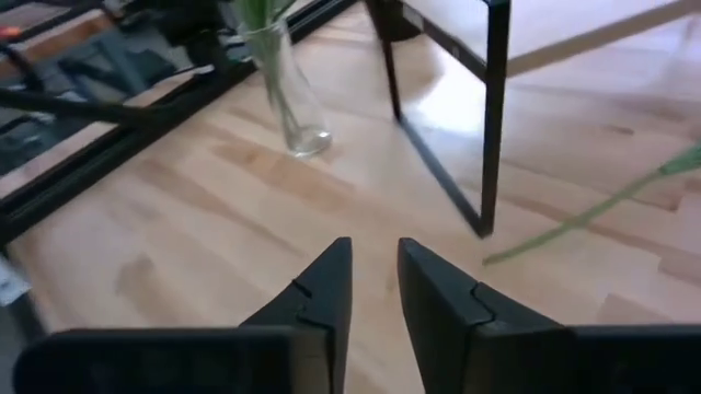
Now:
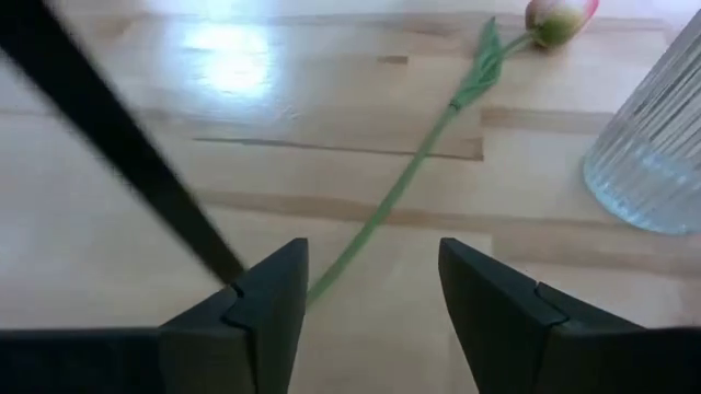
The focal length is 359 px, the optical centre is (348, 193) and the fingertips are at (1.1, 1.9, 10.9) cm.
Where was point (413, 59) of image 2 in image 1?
[638, 133]
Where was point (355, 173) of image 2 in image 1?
[566, 194]
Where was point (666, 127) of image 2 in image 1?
out of view
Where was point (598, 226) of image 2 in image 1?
out of view
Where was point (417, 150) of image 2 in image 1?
[619, 192]
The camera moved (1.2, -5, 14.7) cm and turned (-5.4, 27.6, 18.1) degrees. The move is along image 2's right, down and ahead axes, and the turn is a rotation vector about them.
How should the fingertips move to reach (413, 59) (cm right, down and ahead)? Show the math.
Match in image 1: (638, 133)
Lens distortion: small, but the shift is too small to rely on once the turn is undone
Depth ~ 24.0 cm
Right of the camera = (x - centre x) * depth / focal length = (413 - 348) * 24.0 / 359 = 4.3 cm
Down from the camera = (y - centre y) * depth / focal length = (59 - 193) * 24.0 / 359 = -9.0 cm
Offset = (right, down, depth) - fingertips = (4.3, -9.0, 24.0) - (1.1, 1.9, 10.9) = (3.2, -10.9, 13.1) cm
Would closing now pinch that exact spot? no
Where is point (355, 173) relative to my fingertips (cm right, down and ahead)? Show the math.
Match in image 1: (566, 194)
Lens distortion: small
With the camera's turn undone = (566, 194) rotated by (5.4, -27.6, -18.1) degrees = (361, 128)
Disparity in y = 128 - 173 = -45 px
Pixels from centre = 128 - 193 = -65 px
Depth = (focal length * move down - pixels from centre * move ahead) / disparity = (359 * (-5) - (-65) * 14.7) / (-45) = (-1795 - (-955.5)) / (-45) = -839.5 / (-45) = 18.7 cm
Right of the camera = (x - centre x) * depth / focal length = (355 - 348) * 18.7 / 359 = 0.4 cm
Down from the camera = (y - centre y) * depth / focal length = (173 - 193) * 18.7 / 359 = -1.0 cm
Offset = (right, down, depth) - fingertips = (0.4, -1.0, 18.7) - (1.1, 1.9, 10.9) = (-0.7, -2.9, 7.8) cm
Would closing now pinch that exact spot? no
